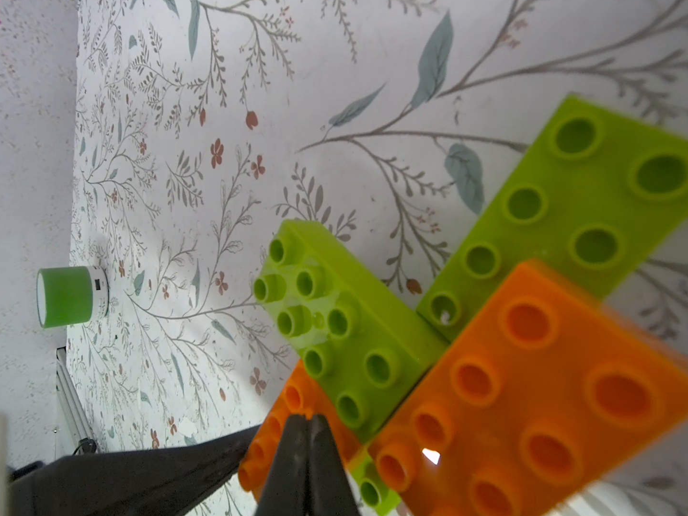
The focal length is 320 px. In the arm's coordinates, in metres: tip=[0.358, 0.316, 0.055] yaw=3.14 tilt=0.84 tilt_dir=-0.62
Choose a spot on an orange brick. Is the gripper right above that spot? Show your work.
Orange brick: at (554, 391)
Going straight down, the gripper lands at: (329, 424)
Gap right in the image ≈ 0.056 m
Gap up in the image ≈ 0.026 m
Image right, in the arm's axes = (cos(yaw), sin(yaw)) = (cos(3.14), sin(3.14)) = (-1.000, 0.002)
Image up, in the arm's axes = (-sin(yaw), cos(yaw)) = (-0.002, -1.000)
Move = gap right * image right + gap up * image up = 0.056 * (-1.000, 0.002) + 0.026 * (-0.002, -1.000) = (-0.056, -0.026) m
Goal = tip + move = (0.358, 0.316) + (-0.056, -0.026) = (0.302, 0.290) m
Length of the move = sqrt((-0.056)^2 + (-0.026)^2) = 0.062 m
Lined up (within 0.02 m)? 0.062 >= 0.02, so no
